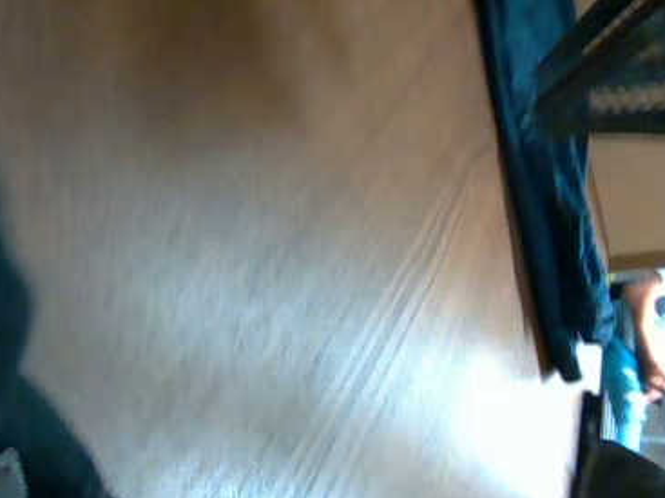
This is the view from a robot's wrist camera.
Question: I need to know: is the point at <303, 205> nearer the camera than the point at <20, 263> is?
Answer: no

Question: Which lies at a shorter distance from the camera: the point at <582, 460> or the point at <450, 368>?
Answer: the point at <450, 368>

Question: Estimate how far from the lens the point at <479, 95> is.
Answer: approx. 0.427 metres

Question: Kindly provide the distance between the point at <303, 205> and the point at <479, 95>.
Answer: approx. 0.251 metres

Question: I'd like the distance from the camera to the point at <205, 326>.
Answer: approx. 0.174 metres

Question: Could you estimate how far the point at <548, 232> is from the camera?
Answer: approx. 0.463 metres

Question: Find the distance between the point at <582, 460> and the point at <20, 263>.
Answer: approx. 0.559 metres

